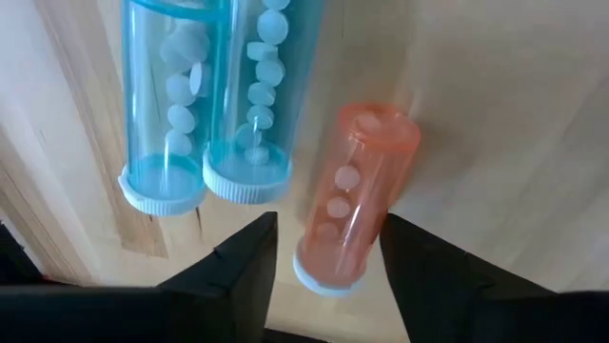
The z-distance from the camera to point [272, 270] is 9.5 cm.
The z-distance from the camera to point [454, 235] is 10.8 cm.
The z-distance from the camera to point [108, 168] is 11.6 cm.
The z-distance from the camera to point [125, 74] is 8.5 cm.
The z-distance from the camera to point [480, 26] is 7.0 cm.
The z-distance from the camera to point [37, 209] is 14.2 cm.
